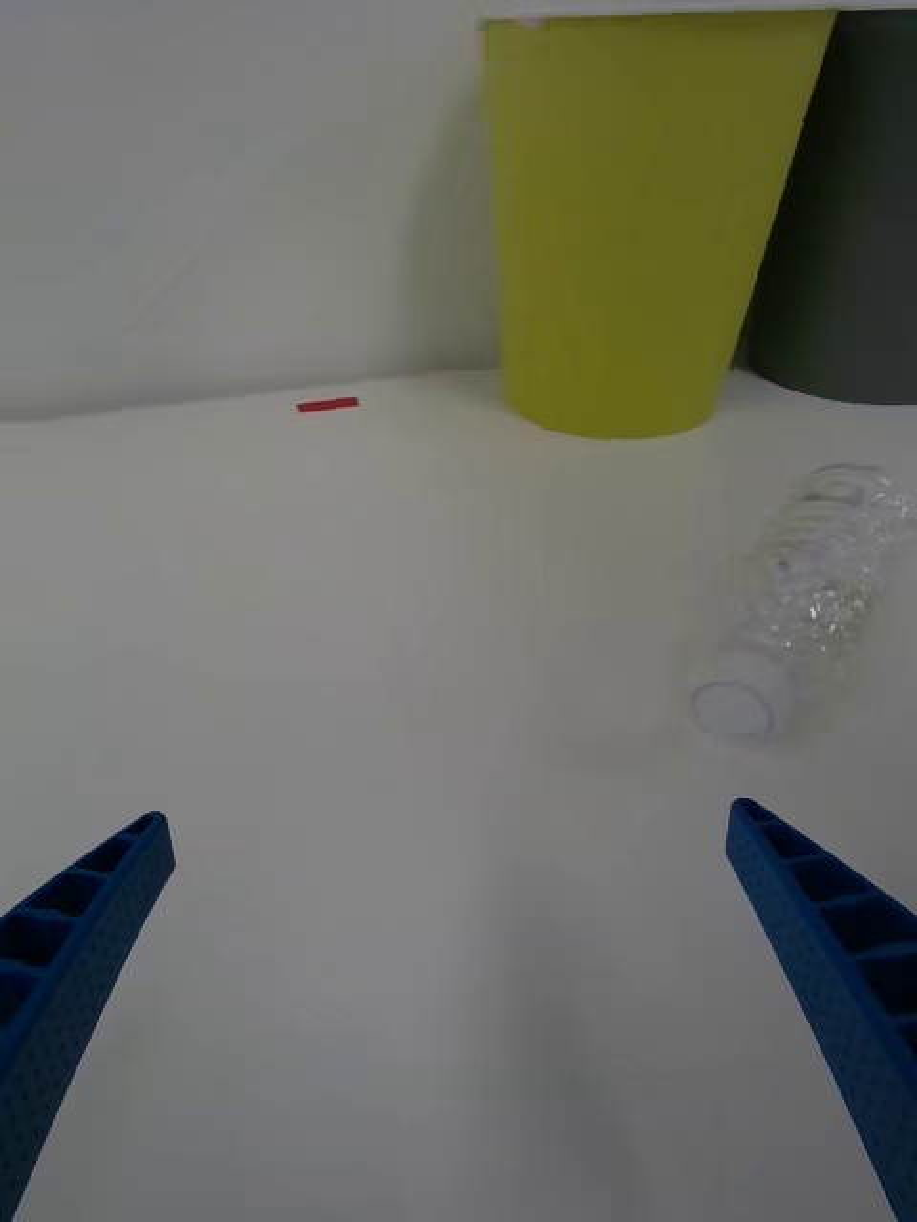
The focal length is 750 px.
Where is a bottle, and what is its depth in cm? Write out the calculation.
Pixel: (812, 579)
Endpoints: (739, 573), (861, 633)
Span in pixels = √((861 - 739)² + (633 - 573)²) = 136 px
Real span ≈ 5.3 cm
Depth = focal length × real span / span in pixels = 750 × 5.3 / 136 = 29.2 cm
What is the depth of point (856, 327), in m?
0.511
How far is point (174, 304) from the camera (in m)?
0.537
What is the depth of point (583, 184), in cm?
40.5
